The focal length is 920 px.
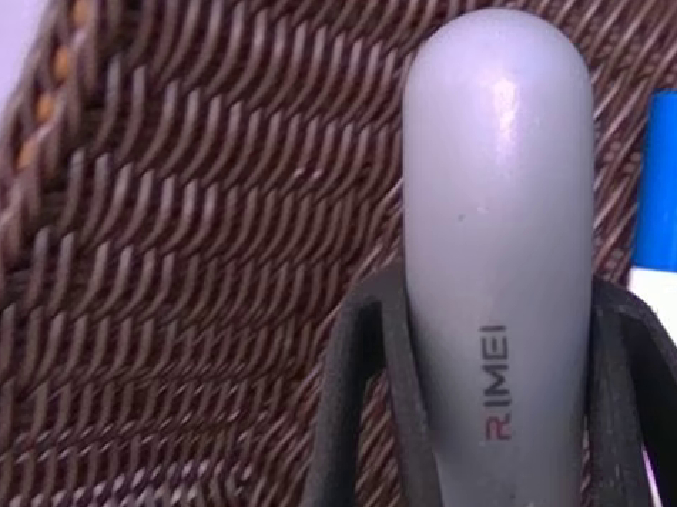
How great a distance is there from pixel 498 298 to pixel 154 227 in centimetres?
10.8

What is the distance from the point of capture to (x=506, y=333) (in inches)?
5.37

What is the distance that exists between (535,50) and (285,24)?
93 millimetres

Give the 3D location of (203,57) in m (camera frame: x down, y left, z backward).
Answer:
(-0.041, 0.028, -0.205)

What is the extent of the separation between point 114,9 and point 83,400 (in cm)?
10.1

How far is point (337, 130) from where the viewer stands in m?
0.237

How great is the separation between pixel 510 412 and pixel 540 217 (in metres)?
0.031

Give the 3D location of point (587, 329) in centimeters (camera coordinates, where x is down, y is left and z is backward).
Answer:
(1.2, -4.0, -14.4)

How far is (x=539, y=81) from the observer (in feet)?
0.430

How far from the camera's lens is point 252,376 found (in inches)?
10.71

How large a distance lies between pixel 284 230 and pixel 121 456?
8.0cm

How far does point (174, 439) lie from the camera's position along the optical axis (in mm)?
269

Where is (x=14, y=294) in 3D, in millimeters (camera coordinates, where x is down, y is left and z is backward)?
(9, 70, -207)

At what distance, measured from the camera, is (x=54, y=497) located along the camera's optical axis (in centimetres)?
24.9

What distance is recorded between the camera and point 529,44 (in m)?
0.133

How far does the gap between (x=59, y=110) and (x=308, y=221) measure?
0.077 meters

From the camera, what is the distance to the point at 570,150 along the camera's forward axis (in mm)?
134

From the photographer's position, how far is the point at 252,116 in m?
0.221
